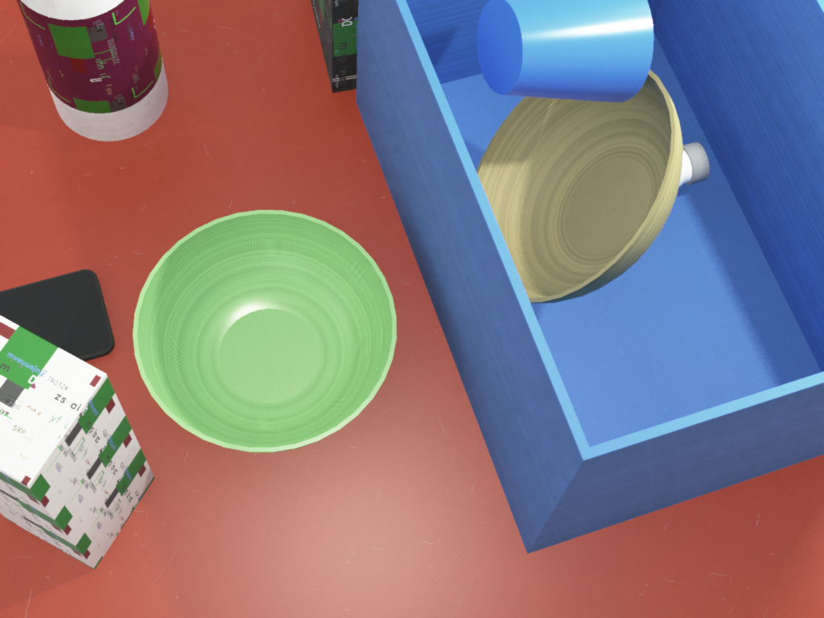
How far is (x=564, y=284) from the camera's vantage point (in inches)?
33.98

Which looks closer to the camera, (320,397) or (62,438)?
(62,438)

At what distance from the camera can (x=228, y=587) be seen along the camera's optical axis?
0.864 meters

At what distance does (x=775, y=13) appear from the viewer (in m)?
0.865

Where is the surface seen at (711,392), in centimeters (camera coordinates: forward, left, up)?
(93.5, -21.8, -6.0)

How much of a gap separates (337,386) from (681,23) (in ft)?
1.292

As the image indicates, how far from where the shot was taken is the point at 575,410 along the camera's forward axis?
3.032 feet

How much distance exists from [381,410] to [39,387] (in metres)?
0.287

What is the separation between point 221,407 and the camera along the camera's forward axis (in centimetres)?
90.5

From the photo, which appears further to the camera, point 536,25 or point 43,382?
point 536,25

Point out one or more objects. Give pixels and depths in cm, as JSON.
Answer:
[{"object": "cup", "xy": [566, 48], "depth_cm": 78.4}, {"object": "bowl", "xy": [582, 187], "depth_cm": 90.1}]

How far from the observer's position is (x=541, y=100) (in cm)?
90.5

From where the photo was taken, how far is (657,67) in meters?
1.046

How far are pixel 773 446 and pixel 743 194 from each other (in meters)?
0.238

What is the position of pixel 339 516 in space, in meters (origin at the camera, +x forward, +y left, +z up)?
(0.887, 0.050, -0.143)

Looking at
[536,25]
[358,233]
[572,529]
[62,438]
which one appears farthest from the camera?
[358,233]

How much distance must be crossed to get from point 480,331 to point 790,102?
0.883 ft

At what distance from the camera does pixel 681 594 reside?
87.8 centimetres
